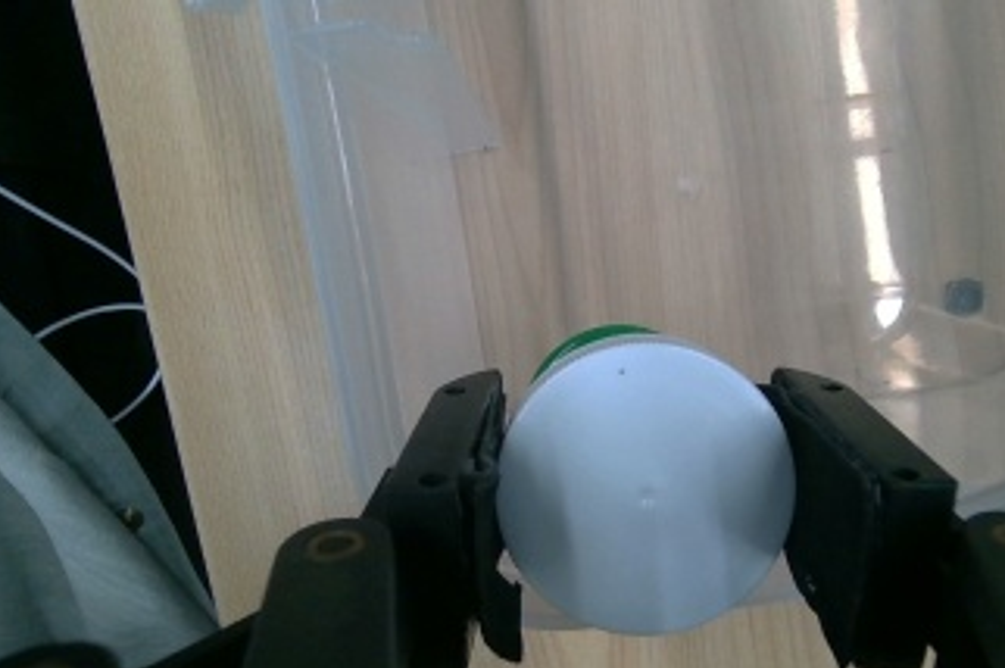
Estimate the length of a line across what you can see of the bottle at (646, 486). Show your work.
Actual span: about 3.8 cm
Endpoints: (646, 335), (646, 632)
Apparent span = 632 - 335 = 297 px
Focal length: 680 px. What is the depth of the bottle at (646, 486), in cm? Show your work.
Distance = focal length * actual span / apparent span = 680 * 3.8 / 297 = 8.7 cm
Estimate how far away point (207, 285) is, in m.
0.21
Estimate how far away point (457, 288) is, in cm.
20.4
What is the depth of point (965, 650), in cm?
6.4
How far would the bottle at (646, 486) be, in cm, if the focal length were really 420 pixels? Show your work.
Distance = focal length * actual span / apparent span = 420 * 3.8 / 297 = 5.4 cm
